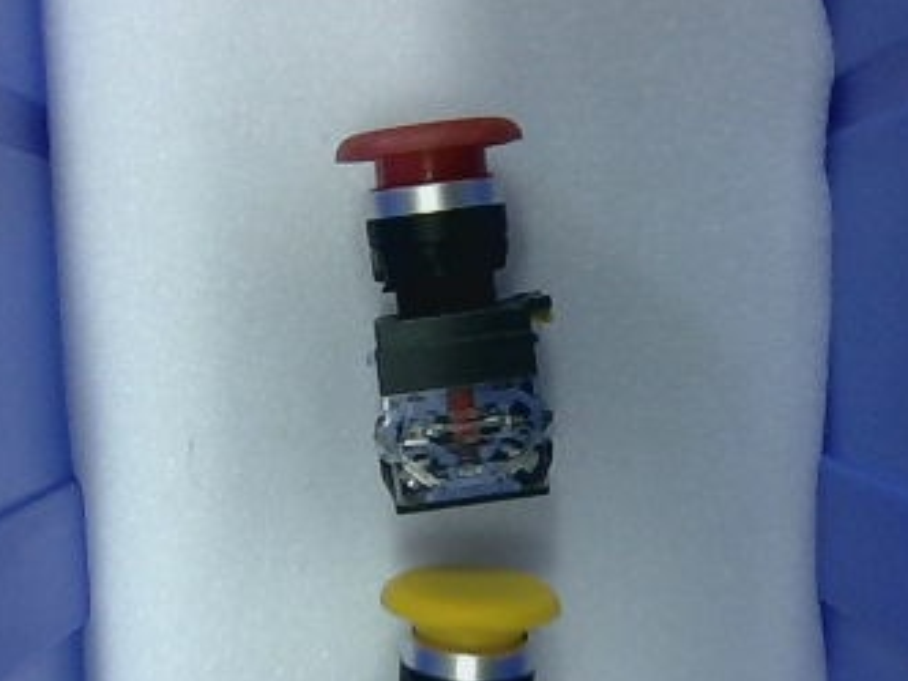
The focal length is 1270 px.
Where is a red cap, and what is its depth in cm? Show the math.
Pixel: (428, 151)
Endpoints: (343, 162), (501, 144)
Span in pixels = √((501 − 343)² + (162 − 144)²) = 159 px
True span ≈ 3.1 cm
Depth = focal length × true span / span in pixels = 1270 × 3.1 / 159 = 24.8 cm
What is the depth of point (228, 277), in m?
0.28
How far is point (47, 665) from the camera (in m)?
0.27
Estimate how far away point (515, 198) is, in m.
0.28
